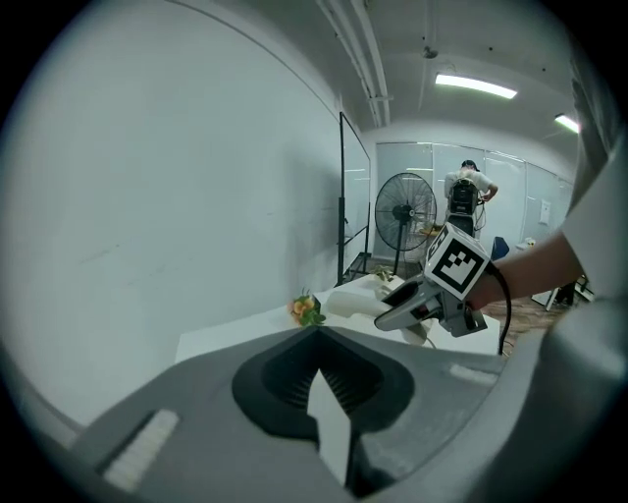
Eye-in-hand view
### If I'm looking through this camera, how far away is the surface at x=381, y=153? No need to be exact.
The depth is 234 centimetres.

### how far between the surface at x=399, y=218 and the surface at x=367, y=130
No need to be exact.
They're about 224 centimetres apart.

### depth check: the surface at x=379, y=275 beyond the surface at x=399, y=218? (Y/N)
N

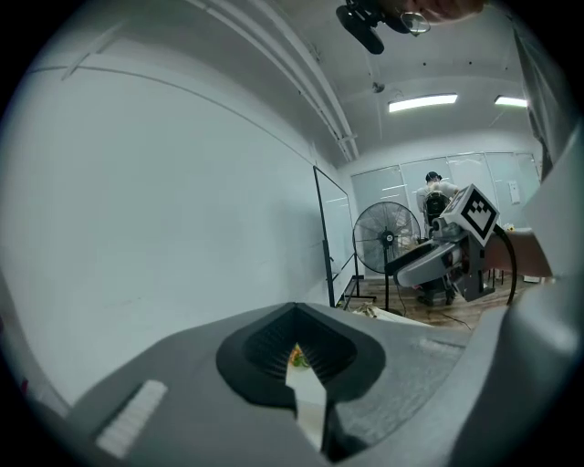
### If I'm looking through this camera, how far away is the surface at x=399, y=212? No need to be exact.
The depth is 122 centimetres.

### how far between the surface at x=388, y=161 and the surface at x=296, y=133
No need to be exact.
They're about 206 centimetres apart.

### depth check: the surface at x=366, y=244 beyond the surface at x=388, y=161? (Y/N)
N

